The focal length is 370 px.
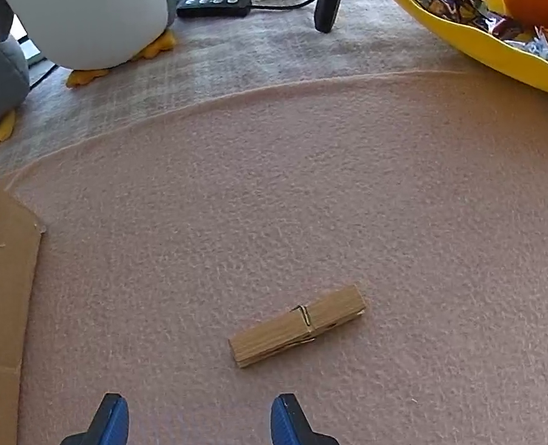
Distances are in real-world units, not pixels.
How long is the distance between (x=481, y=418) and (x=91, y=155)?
272 millimetres

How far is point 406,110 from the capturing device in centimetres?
21.4

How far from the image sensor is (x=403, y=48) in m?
0.247

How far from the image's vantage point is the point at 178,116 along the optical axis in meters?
0.237

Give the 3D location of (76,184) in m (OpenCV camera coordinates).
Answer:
(-0.128, -0.030, 0.224)

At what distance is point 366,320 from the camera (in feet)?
0.516

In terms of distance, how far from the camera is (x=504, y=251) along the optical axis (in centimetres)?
16.4

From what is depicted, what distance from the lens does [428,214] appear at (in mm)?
179

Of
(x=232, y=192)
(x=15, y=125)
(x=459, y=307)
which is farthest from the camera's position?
(x=15, y=125)

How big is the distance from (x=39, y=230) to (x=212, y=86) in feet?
0.495

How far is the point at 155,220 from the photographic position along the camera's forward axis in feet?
0.651

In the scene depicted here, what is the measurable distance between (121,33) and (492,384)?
0.328 meters

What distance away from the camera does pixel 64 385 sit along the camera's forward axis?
158mm

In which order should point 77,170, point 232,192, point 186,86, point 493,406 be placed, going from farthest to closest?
point 186,86
point 77,170
point 232,192
point 493,406

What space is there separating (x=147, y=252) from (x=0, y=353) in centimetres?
9.7

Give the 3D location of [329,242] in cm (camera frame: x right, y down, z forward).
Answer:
(2.7, 0.9, 17.8)

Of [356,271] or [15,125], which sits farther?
[15,125]

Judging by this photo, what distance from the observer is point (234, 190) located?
20.0 cm

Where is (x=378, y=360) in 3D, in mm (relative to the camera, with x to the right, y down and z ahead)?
(47, 56, 148)

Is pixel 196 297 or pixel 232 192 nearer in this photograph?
pixel 196 297

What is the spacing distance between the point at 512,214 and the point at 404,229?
0.066m

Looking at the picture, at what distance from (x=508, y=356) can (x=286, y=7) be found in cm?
29.7

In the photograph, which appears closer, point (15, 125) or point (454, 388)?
point (454, 388)
